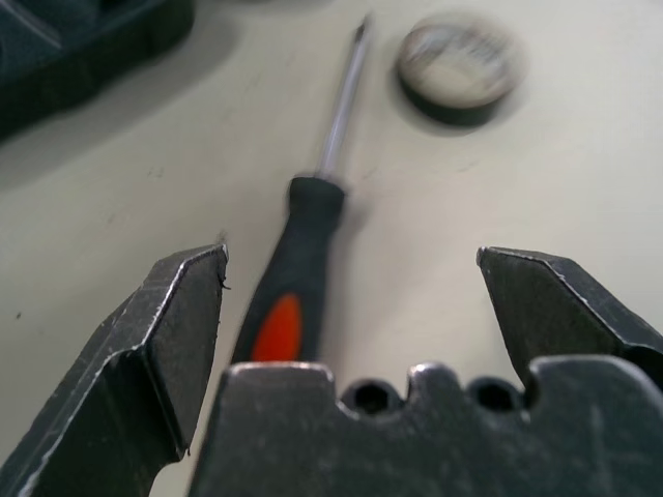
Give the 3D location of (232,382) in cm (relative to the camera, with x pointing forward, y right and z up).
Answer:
(5.5, -1.3, -1.8)

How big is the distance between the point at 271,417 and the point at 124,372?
2.3cm

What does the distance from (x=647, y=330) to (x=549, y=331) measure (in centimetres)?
1.6

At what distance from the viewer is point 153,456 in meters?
0.064

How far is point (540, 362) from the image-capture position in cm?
5.8

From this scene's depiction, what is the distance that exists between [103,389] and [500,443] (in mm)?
54

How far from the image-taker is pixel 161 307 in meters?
0.065

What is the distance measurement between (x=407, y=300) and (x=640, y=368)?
0.097 metres

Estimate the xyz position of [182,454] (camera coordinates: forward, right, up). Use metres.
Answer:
(0.074, -0.026, -0.038)

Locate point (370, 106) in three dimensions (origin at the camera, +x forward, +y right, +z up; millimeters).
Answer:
(197, 21, 68)

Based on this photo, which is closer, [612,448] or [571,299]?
[612,448]

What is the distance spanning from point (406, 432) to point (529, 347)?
1.63 inches

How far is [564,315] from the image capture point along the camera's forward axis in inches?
2.84

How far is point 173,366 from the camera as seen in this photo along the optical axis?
66 mm

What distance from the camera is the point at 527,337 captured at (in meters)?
0.083

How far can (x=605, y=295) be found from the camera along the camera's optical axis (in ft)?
0.229

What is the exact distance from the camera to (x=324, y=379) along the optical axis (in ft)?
0.193

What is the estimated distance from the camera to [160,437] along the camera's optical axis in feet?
0.213
